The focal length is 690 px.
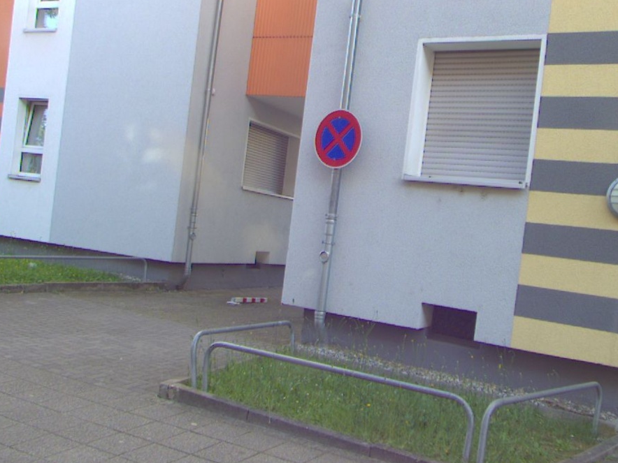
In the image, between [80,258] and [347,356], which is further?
[80,258]

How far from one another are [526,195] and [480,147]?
79 centimetres

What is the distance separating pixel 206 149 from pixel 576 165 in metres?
7.79

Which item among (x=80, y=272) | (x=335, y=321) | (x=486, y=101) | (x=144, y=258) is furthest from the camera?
(x=144, y=258)

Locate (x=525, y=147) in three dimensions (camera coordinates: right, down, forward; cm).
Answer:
(209, -78, 656)

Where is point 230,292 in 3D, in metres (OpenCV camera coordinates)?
(-1.49, 1.13, 13.35)

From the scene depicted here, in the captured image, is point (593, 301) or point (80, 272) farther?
point (80, 272)

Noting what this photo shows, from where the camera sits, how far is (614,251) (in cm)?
577

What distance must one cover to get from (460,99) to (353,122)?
3.62ft

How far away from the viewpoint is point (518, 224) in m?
6.26

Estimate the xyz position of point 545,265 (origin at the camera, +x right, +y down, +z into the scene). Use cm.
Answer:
(214, 29, 611)

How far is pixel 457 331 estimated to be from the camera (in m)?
6.82

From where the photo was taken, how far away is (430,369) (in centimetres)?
681

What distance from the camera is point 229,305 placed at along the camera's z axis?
1143 centimetres

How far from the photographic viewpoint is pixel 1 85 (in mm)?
14167

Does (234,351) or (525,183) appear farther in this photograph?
(234,351)

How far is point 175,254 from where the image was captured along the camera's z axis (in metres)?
12.0

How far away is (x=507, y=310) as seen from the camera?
624 cm

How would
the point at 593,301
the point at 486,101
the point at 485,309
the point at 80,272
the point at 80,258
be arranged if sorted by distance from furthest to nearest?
the point at 80,258
the point at 80,272
the point at 486,101
the point at 485,309
the point at 593,301

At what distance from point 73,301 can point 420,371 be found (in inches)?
213

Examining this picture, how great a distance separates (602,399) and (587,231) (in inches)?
55.8

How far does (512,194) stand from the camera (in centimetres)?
629

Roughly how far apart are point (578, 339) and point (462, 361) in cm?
117
